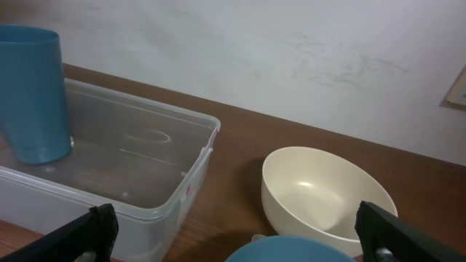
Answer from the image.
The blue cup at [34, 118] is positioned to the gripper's left.
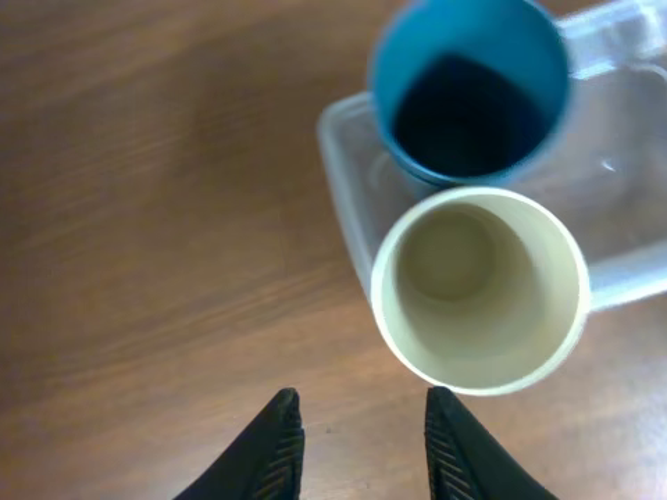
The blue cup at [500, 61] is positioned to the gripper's right.
